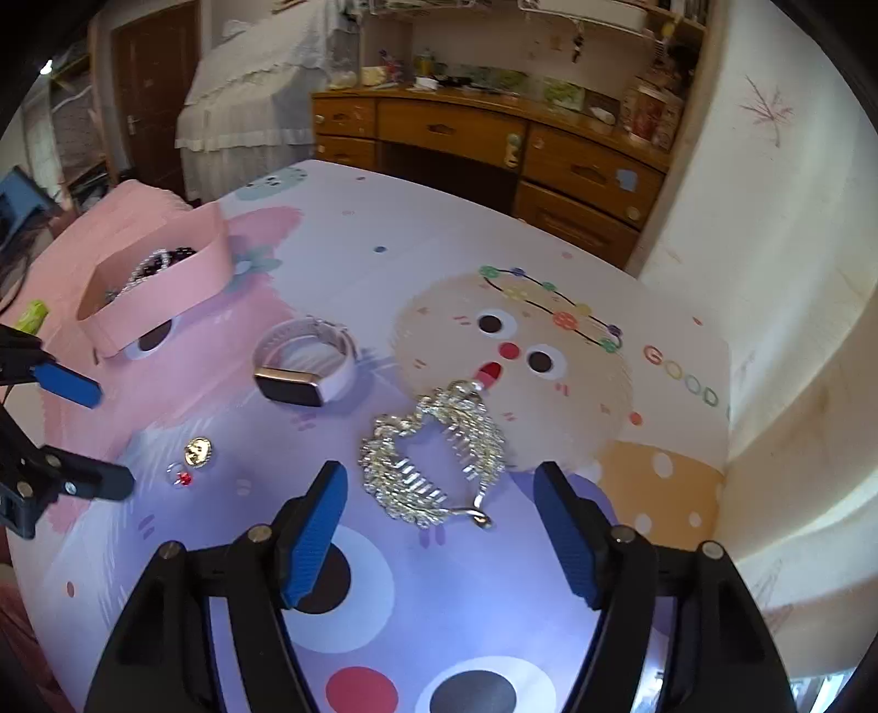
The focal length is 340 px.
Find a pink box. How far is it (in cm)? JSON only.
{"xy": [196, 278], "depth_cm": 22.0}
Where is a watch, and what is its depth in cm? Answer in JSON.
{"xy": [306, 387], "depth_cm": 17.2}
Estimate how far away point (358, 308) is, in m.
0.238
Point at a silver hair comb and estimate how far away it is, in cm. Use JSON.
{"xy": [410, 498], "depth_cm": 15.6}
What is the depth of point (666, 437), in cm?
18.8
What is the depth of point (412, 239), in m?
0.298
